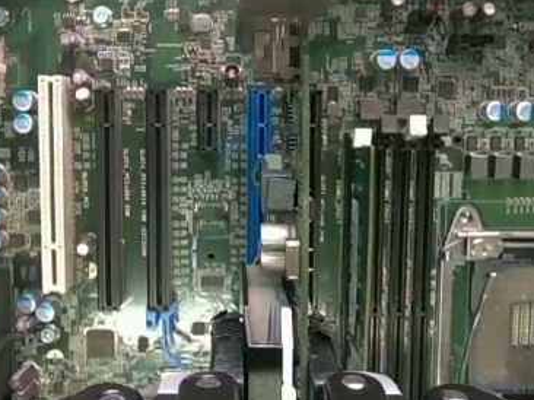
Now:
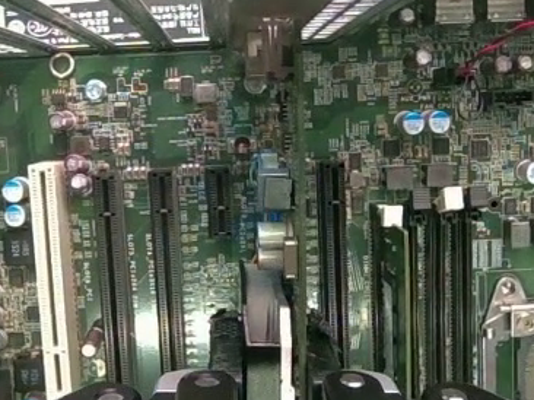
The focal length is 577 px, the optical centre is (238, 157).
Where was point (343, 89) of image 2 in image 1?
[325, 27]
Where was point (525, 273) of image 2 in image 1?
[483, 205]
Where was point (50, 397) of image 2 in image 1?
[45, 293]
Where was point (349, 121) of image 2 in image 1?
[329, 57]
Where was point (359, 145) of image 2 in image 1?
[337, 78]
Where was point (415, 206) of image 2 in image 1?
[383, 131]
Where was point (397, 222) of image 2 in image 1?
[366, 143]
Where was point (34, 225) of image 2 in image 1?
[40, 133]
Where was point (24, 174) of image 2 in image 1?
[33, 87]
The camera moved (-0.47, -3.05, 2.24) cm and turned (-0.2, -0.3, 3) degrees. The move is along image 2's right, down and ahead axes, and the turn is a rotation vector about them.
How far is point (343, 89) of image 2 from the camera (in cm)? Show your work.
Same point in image 1: (325, 27)
Lens distortion: small
With the camera's turn undone = (325, 27) rotated by (0.2, 0.3, -3) degrees = (321, 20)
Parallax in y = 20 - 89 = -69 px
Pixels from centre = 20 - 157 = -137 px
Depth = (focal length * move down - pixels from centre * move ahead) / parallax = (577 * (-3.05) - (-137) * 2.24) / (-69) = (-1759.85 - (-306.88)) / (-69) = -1452.97 / (-69) = 21.1 cm
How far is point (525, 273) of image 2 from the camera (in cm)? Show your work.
Same point in image 1: (483, 205)
Lens distortion: small
With the camera's turn undone = (483, 205) rotated by (0.2, 0.3, -3) degrees = (489, 190)
Parallax in y = 190 - 273 = -83 px
Pixels from centre = 190 - 157 = 33 px
Depth = (focal length * move down - pixels from centre * move ahead) / parallax = (577 * (-3.05) - 33 * 2.24) / (-83) = (-1759.85 - 73.92) / (-83) = -1833.77 / (-83) = 22.1 cm
